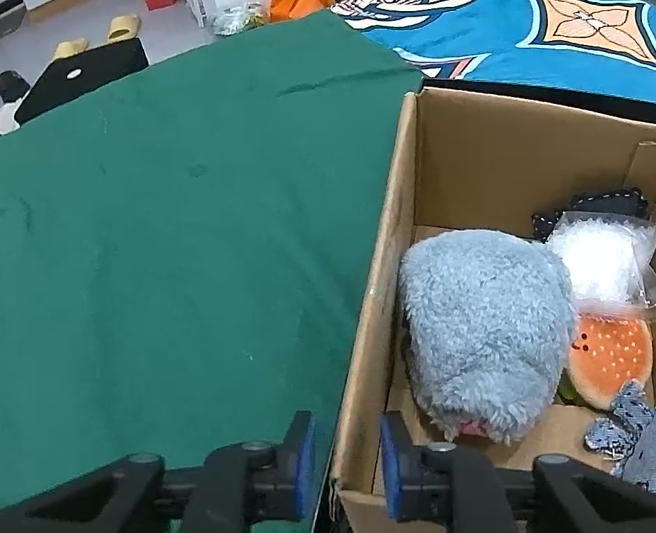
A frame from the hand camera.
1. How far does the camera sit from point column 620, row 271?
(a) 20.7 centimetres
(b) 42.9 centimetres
(a) 20.7 centimetres
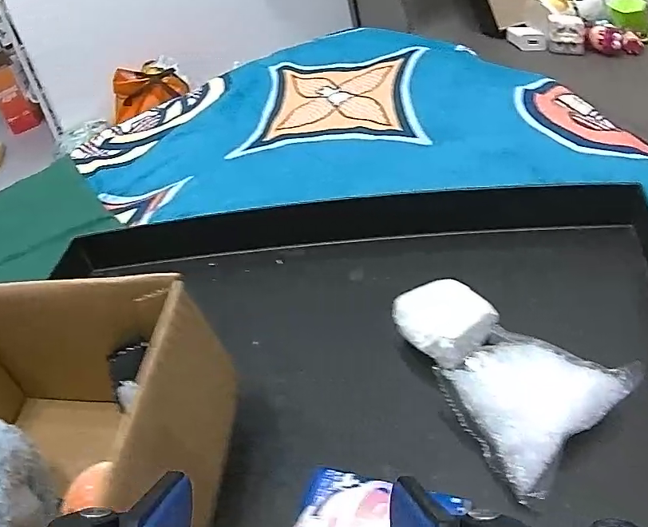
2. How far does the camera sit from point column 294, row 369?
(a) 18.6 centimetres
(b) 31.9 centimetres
(b) 31.9 centimetres
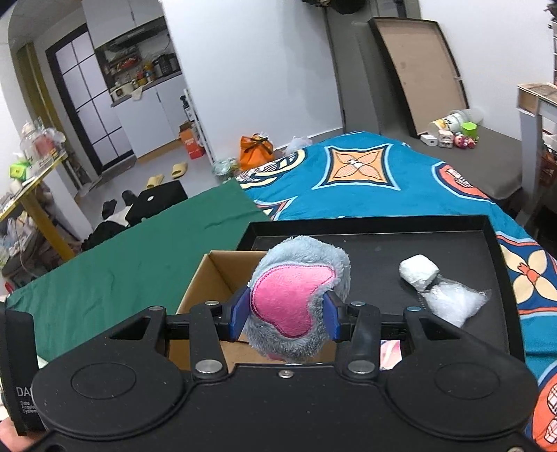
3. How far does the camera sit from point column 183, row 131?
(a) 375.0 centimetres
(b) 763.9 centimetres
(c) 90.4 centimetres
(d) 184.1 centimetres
(d) 184.1 centimetres
